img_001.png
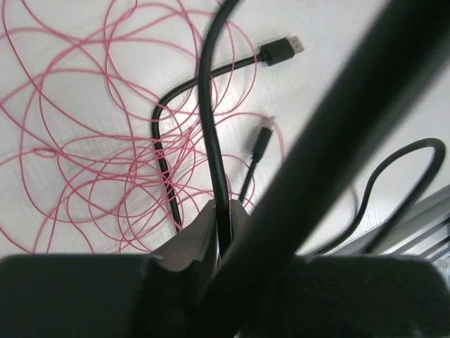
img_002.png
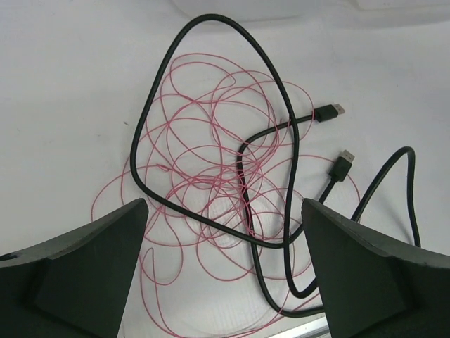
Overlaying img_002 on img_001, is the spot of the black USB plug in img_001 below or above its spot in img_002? above
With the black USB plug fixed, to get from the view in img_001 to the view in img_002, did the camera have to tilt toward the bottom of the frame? no
